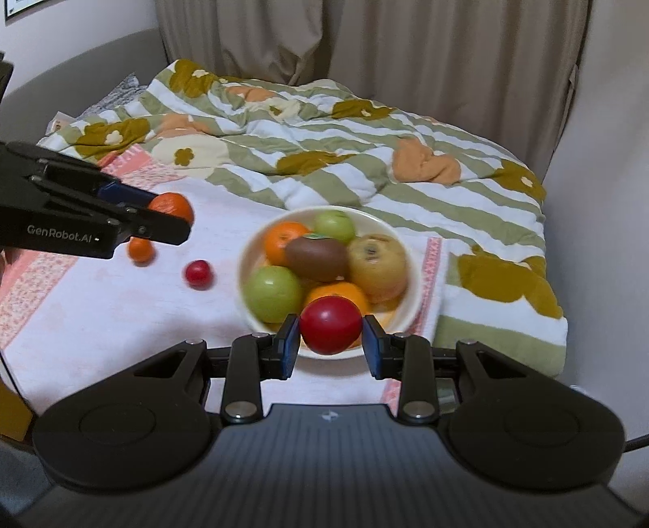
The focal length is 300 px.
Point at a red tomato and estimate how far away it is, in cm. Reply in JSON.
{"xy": [331, 329], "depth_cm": 13.2}
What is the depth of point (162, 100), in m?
1.02
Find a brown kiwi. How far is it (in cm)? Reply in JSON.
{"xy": [316, 254], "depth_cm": 26.9}
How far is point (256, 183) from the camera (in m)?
0.78
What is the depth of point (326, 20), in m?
1.06
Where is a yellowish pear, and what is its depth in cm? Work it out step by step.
Pixel: (377, 262)
Edges: (376, 234), (381, 305)
Apparent size = √((381 - 376)² + (305 - 234)²) = 71 px
Physical size ≈ 7.2 cm
Distance = focal length · physical size / apparent size = 300 · 7.2 / 71 = 30.4 cm
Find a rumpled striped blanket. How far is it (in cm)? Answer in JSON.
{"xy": [325, 134], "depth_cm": 94.6}
